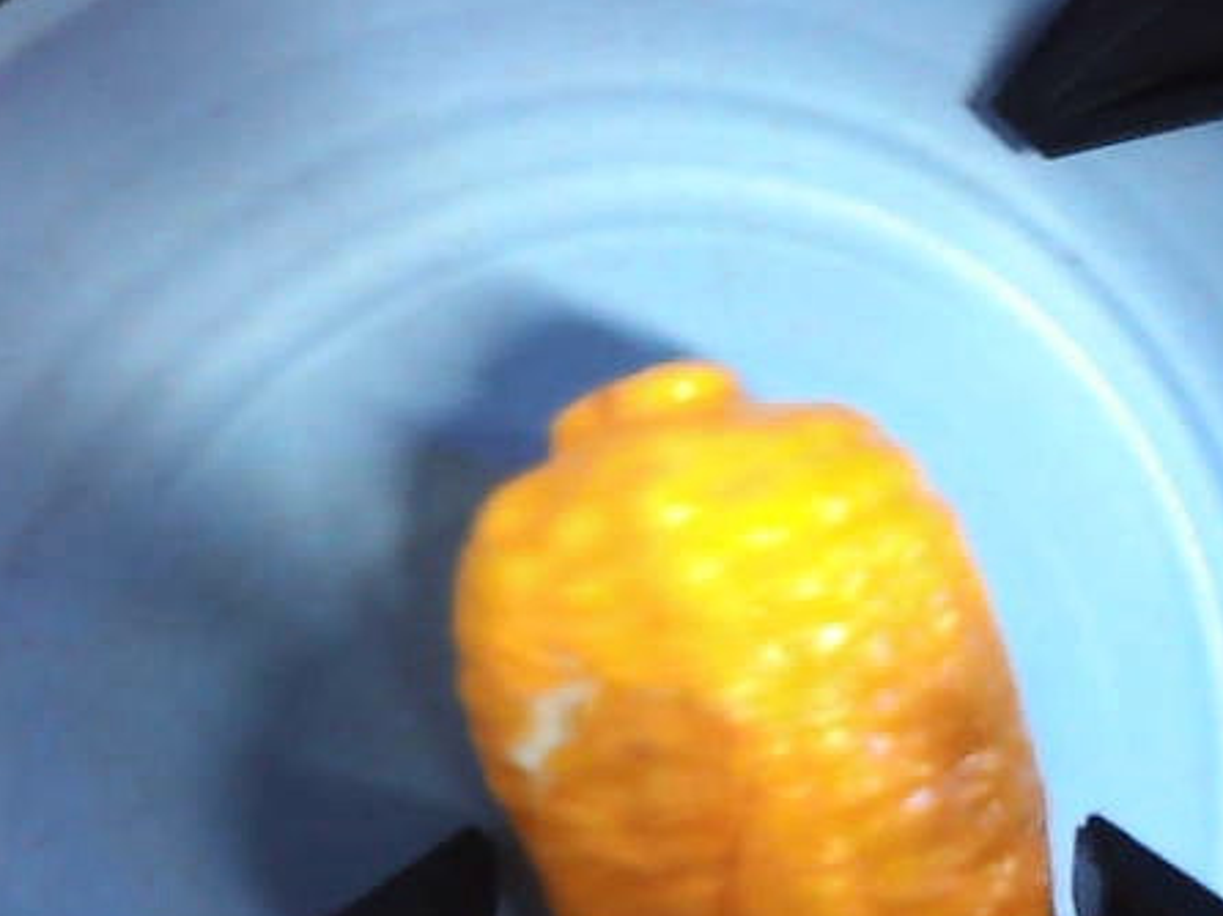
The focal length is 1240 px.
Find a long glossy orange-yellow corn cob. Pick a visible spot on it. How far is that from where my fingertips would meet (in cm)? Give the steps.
Where the fingertips would meet: pixel (798, 857), depth ~ 12.3 cm
Long glossy orange-yellow corn cob: pixel (741, 695), depth ~ 10.1 cm
Forward = object depth - fingertip depth = 10.1 - 12.3 = -2.2 cm
Right of the fingertips ~ -0.5 cm
Down from the fingertips ~ -1.9 cm
Straight-line distance = sqrt(forward**2 + right**2 + down**2) = sqrt((-2.2)**2 + (-0.5)**2 + (-1.9)**2) = 2.9 cm
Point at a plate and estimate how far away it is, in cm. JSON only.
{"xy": [289, 198], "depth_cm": 12.3}
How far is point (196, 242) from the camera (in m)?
0.119
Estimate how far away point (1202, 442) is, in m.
0.184
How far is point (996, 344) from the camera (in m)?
0.172
